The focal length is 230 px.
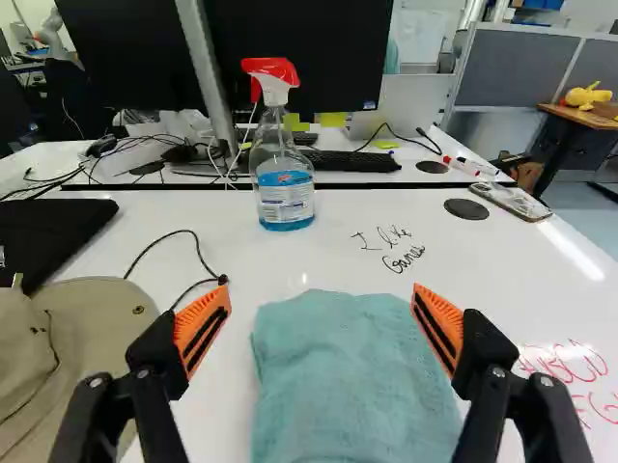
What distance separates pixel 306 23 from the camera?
1.451 feet

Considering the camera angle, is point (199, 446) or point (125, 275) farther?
point (125, 275)

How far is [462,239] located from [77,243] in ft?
2.10

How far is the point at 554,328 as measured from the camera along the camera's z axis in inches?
11.30

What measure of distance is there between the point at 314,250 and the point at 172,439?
32.8cm

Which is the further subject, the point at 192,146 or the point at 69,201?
the point at 192,146

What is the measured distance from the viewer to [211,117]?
458 mm

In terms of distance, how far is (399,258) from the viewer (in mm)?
389

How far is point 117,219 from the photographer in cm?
43.6

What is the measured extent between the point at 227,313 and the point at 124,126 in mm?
709

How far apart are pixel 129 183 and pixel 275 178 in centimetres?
41.1

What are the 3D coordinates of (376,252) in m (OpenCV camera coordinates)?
(0.101, 0.021, 0.400)

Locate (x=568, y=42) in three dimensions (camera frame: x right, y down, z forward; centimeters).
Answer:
(174.3, -137.0, 149.2)

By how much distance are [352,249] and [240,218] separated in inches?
8.93

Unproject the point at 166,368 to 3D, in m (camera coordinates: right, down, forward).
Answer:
(-0.074, 0.063, 0.111)

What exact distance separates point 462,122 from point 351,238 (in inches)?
97.08

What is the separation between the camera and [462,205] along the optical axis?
0.51m

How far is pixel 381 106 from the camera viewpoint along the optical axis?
0.77 m

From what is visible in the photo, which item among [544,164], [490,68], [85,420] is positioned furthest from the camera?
[544,164]

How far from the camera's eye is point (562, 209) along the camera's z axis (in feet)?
6.27

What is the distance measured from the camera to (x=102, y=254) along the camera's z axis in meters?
0.36

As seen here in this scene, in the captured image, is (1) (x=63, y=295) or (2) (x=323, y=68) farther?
(2) (x=323, y=68)

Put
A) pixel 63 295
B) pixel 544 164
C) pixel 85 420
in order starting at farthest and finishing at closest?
pixel 544 164
pixel 63 295
pixel 85 420
